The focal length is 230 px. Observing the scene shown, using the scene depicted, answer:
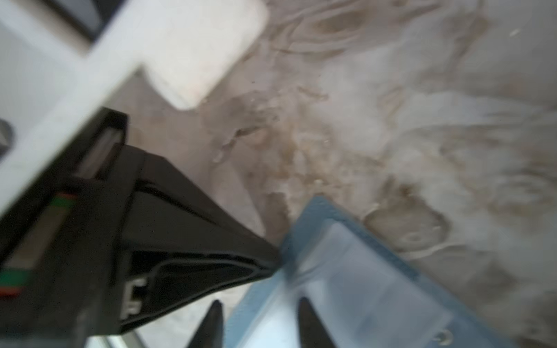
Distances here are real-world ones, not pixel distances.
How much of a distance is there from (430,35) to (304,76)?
5.9cm

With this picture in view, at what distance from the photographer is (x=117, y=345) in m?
0.169

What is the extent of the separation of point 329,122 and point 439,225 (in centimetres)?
6.9

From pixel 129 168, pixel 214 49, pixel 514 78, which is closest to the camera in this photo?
pixel 214 49

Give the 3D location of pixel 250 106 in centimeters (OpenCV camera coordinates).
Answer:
(-1.8, -3.8, 14.2)

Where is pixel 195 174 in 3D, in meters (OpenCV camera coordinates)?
(-0.056, 0.000, 0.152)

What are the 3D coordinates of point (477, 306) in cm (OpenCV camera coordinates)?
(8.6, 5.4, 10.7)

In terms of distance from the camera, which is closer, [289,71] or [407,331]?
[407,331]

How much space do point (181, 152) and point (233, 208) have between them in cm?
5.3

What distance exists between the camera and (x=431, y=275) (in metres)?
0.113

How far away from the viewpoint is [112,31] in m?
0.040

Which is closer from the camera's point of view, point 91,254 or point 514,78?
point 91,254

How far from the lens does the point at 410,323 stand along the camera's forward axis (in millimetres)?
109

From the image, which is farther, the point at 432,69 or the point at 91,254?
the point at 432,69

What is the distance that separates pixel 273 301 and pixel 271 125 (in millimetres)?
93

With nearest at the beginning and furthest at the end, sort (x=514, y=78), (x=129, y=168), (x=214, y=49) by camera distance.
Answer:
1. (x=214, y=49)
2. (x=129, y=168)
3. (x=514, y=78)

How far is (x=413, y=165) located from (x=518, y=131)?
40 millimetres

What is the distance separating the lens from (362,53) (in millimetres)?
124

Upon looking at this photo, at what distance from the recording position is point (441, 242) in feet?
0.367

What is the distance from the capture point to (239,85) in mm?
144

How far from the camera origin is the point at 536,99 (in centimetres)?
10.5

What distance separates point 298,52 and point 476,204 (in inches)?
4.34

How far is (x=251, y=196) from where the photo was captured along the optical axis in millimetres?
139
